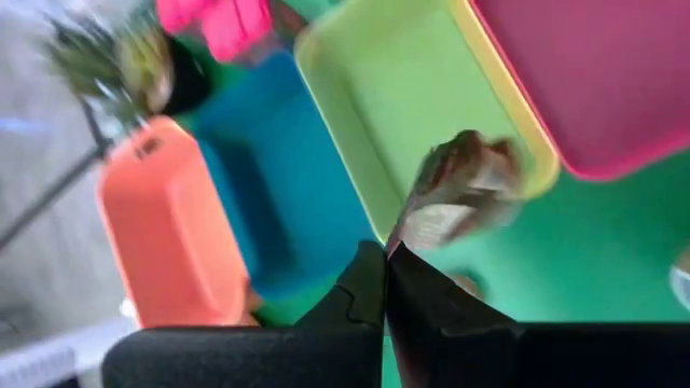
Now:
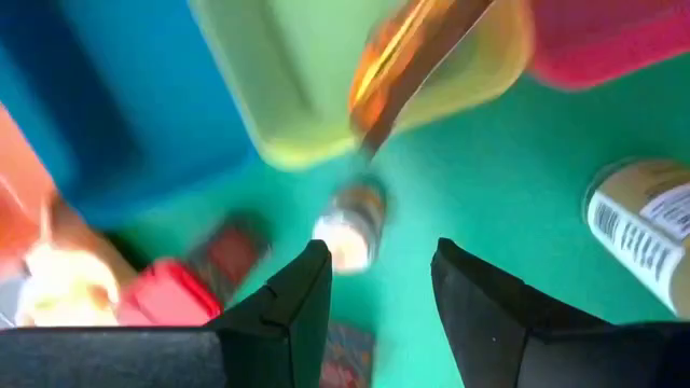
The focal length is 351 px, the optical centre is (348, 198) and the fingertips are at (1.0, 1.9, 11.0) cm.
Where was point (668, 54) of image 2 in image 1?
[669, 155]
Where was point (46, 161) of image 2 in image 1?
[245, 258]
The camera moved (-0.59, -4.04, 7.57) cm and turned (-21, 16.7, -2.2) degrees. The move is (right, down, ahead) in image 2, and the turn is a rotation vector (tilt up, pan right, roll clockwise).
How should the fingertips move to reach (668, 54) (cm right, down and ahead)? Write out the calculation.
Same point in image 1: (669, 155)
Lens distortion: small
Without the rotation = (669, 155) rotated by (21, -16.7, 2.2) degrees = (541, 44)
Disparity in x = 541 - 668 = -127 px
Pixels from centre = 541 - 348 = 193 px
Depth = (focal length × move right - pixels from centre × move ahead) / disparity = (351 × (-0.59) - 193 × 7.57) / (-127) = (-207.09 - 1461.01) / (-127) = -1668.1 / (-127) = 13.1 cm
Right of the camera ≈ 12.1 cm
Down from the camera ≈ -5.5 cm
From the fingertips = (right, down, depth) - fingertips = (12.1, -5.5, 13.1) - (1.0, 1.9, 11.0) = (11.1, -7.4, 2.1) cm
Is that point where the fingertips would close? no
